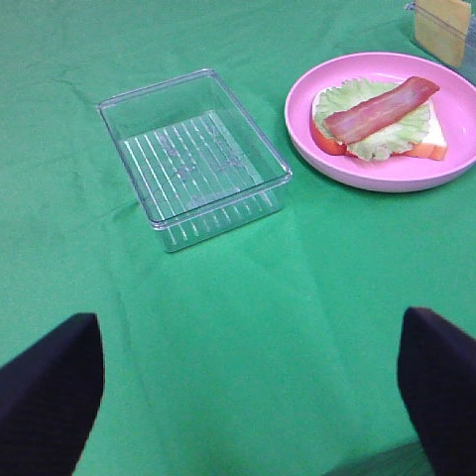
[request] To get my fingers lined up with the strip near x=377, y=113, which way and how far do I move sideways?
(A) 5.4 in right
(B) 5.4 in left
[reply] A
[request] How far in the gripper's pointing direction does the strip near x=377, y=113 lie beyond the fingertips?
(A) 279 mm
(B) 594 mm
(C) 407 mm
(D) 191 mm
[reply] C
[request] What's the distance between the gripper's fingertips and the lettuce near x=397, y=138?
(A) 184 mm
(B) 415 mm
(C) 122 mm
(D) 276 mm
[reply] B
